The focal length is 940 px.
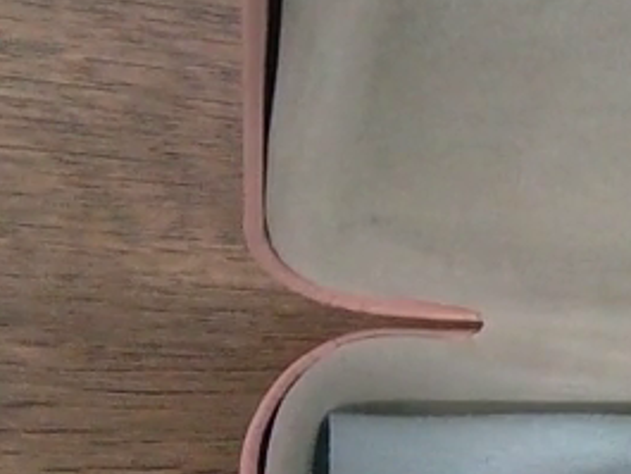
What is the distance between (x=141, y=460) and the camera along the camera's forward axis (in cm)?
10.6

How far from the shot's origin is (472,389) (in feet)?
0.326

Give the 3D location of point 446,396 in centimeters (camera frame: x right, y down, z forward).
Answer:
(1.4, 1.7, 10.0)

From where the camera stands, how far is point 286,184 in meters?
0.083

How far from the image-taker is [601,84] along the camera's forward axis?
80 millimetres

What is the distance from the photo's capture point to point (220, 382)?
0.110m

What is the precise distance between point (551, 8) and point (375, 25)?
0.014 meters

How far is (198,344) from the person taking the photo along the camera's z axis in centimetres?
11.2

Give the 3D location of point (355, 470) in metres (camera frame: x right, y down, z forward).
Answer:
(0.004, 0.024, 0.095)

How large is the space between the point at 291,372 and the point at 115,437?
0.082ft

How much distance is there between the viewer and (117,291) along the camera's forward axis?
11.4 cm

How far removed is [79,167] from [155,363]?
0.026 m

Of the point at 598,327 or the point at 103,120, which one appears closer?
the point at 598,327

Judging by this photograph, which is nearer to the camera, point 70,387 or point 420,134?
point 420,134

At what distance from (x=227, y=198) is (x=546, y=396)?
0.046 meters

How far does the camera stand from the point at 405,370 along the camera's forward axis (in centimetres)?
9.8

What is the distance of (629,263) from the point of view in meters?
0.098

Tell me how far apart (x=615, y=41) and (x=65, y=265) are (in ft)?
0.226

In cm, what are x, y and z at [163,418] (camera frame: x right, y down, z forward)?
(-1.7, 2.1, 10.8)

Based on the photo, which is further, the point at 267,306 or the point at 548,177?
the point at 267,306

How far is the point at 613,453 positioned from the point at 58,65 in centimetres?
8.2
